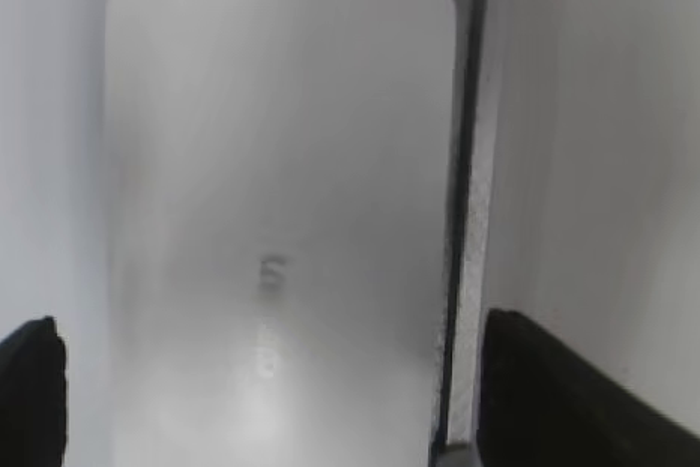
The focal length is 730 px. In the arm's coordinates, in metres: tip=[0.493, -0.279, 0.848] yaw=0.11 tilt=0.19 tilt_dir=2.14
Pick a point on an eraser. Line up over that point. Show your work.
Eraser: at (277, 254)
Where the gripper would land: (277, 312)
Error right in the picture ≈ 0.000 m
Error up in the picture ≈ 0.011 m
Picture right, in the arm's axes = (cos(yaw), sin(yaw)) = (cos(0.11), sin(0.11)) = (0.994, 0.110)
Picture up, in the arm's axes = (-sin(yaw), cos(yaw)) = (-0.110, 0.994)
Move = error right · picture right + error up · picture up = 0.000 · (0.994, 0.110) + 0.011 · (-0.110, 0.994) = (-0.001, 0.011) m
Target = tip + move = (0.493, -0.279) + (-0.001, 0.011) = (0.492, -0.268) m
Length of the move = √((-0.001)² + 0.011²) = 0.011 m
Lined up already (within 0.02 m)? 0.011 < 0.02, so yes
